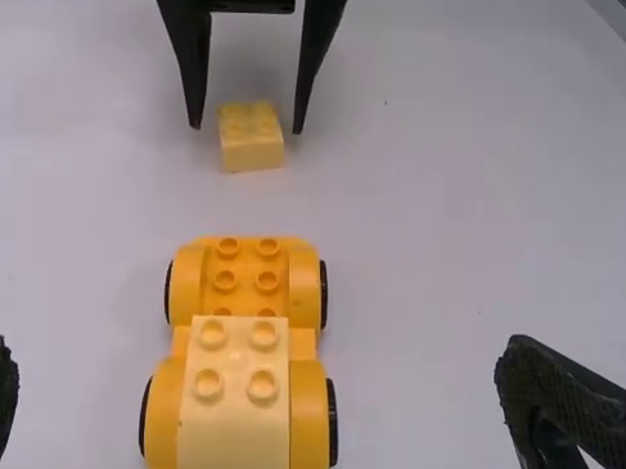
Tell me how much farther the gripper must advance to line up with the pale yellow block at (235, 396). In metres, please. approx. 0.033 metres
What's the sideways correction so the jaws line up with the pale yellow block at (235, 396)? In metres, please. left: 0.004 metres
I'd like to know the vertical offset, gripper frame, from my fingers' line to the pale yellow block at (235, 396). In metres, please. down: 0.047 metres
